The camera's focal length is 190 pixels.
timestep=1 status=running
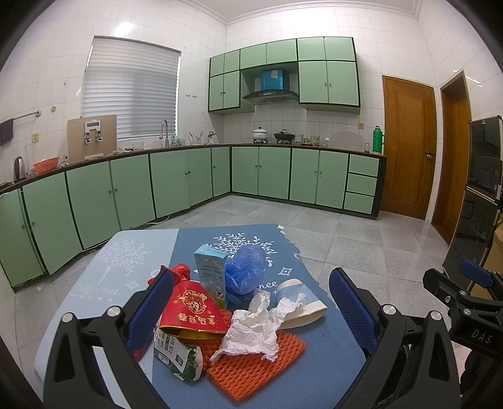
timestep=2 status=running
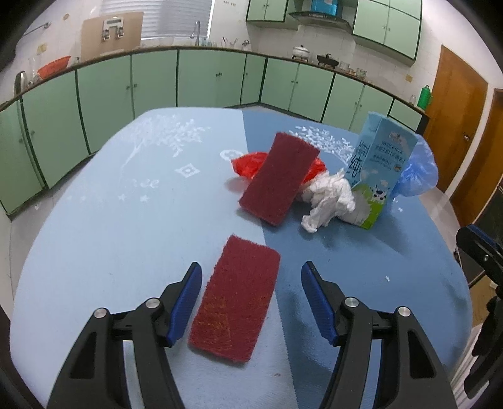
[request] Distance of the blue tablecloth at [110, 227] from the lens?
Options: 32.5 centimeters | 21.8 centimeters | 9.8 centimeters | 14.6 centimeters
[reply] 14.6 centimeters
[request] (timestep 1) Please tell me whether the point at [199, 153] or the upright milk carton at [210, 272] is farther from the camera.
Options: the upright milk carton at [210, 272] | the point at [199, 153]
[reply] the point at [199, 153]
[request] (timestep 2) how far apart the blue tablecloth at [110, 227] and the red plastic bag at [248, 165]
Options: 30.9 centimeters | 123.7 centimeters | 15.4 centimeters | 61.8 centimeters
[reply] 15.4 centimeters
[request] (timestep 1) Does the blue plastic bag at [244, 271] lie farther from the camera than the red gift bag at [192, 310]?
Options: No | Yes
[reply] Yes
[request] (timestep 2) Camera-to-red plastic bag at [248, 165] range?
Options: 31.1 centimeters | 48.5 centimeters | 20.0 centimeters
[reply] 20.0 centimeters
